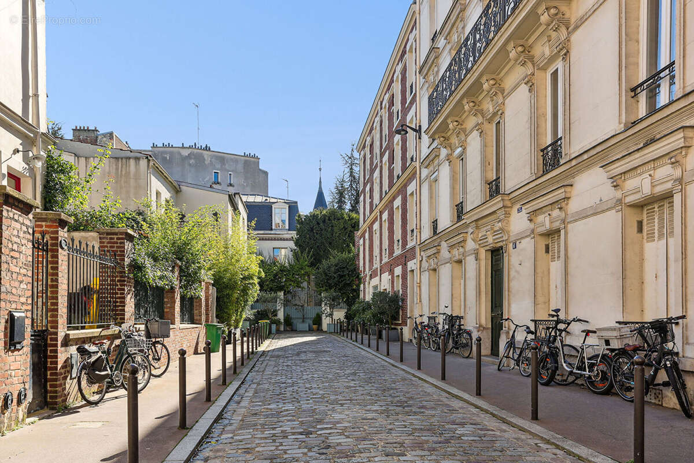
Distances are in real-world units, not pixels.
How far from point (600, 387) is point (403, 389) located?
119 inches

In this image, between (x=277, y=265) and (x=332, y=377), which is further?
(x=277, y=265)

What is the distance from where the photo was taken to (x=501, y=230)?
14453 millimetres

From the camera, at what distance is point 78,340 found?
859 centimetres

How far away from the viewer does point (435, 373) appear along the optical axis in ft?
41.3

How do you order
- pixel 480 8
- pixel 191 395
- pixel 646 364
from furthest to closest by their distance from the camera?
pixel 480 8 → pixel 191 395 → pixel 646 364

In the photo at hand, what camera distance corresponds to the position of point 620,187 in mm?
9227

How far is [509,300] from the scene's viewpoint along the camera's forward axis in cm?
1423

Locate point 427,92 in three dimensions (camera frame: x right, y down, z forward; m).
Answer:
(2.95, -5.08, 22.70)

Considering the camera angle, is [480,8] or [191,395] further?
[480,8]

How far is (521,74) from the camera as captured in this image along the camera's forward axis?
13664mm

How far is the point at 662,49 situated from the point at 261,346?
17166mm

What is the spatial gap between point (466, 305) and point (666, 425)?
10.9 meters

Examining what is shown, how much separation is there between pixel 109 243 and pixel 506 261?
861cm

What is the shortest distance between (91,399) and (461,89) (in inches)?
470

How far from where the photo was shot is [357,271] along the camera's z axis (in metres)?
40.4

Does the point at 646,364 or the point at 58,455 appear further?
the point at 646,364

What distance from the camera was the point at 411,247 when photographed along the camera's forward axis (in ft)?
81.4

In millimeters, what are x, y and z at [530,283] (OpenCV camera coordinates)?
(3829, 1079, 12969)

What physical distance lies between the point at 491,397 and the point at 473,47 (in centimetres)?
995

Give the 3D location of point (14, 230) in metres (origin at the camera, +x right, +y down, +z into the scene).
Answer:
(-3.52, -0.02, 6.59)

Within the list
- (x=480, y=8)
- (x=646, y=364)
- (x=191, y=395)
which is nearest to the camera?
(x=646, y=364)

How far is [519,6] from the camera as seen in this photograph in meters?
12.3
